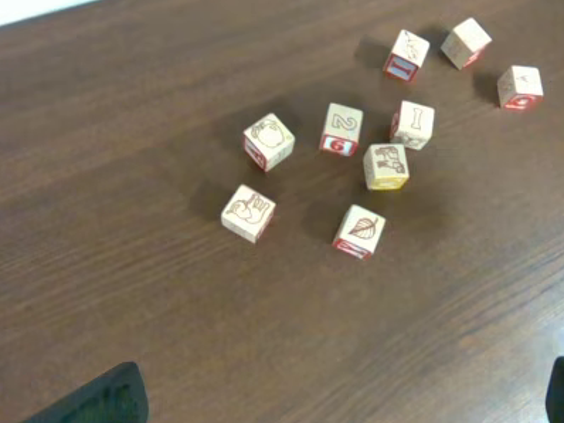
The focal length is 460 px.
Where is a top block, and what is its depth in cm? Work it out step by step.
Location: (410, 48)
Edge pixels: (397, 77), (417, 36)
Span in pixels = √((417 - 397)² + (77 - 36)²) = 46 px
Real span ≈ 4.1 cm
Distance from the camera = focal length · real span / span in pixels = 460 · 4.1 / 46 = 41.0 cm
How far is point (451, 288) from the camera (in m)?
0.400
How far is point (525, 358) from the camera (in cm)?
39.6
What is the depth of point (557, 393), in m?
0.091
